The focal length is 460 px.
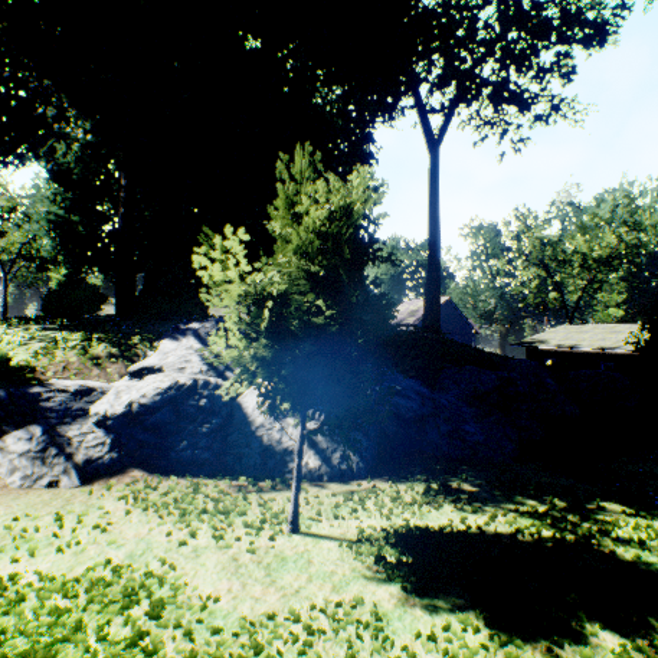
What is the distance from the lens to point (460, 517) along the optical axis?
7026 mm

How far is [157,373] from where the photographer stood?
32.5ft

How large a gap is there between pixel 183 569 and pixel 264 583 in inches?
36.9

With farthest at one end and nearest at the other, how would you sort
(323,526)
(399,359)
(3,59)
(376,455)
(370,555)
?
1. (3,59)
2. (399,359)
3. (376,455)
4. (323,526)
5. (370,555)

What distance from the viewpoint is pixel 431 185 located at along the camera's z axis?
19.0 meters

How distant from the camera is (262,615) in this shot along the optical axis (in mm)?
4309

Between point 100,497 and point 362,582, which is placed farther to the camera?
point 100,497

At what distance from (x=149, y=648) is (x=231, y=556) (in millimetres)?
1762

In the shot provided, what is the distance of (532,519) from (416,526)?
6.95ft

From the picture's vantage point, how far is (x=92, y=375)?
10377 mm

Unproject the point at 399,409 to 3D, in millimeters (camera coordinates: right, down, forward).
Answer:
(1664, 1884, 10512)

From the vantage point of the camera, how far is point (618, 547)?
6.11m

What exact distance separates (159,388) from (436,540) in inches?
225

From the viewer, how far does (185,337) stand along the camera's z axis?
10.8m

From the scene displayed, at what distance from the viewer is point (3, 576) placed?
15.5ft

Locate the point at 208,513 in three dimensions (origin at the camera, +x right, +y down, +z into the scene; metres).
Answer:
(-1.71, 2.67, 6.75)

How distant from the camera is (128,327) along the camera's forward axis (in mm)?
12905

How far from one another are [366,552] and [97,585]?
2873mm

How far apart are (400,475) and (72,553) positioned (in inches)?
223

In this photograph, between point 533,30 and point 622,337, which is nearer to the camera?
point 533,30

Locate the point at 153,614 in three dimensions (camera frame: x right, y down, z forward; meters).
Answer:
(-1.55, 2.55, 4.20)

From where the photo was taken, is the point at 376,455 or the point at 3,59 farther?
the point at 3,59

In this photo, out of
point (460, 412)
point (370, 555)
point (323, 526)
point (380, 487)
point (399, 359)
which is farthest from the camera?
point (399, 359)
